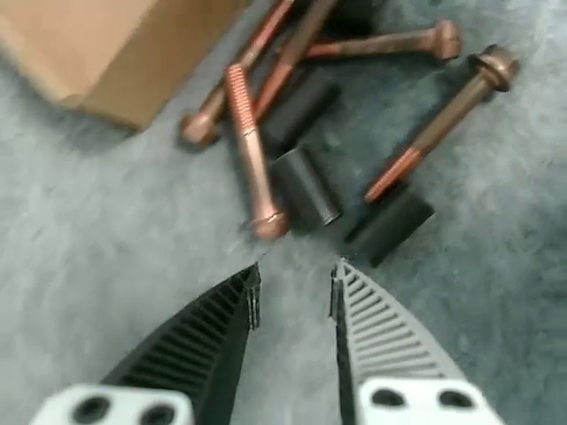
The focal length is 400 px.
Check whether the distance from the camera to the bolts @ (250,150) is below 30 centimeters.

Yes

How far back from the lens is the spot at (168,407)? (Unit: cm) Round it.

7 centimeters

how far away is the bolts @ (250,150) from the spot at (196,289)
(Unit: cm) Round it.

7 centimeters

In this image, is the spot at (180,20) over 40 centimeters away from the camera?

No

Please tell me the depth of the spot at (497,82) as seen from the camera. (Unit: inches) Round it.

6 inches

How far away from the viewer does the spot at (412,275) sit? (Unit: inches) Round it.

7 inches

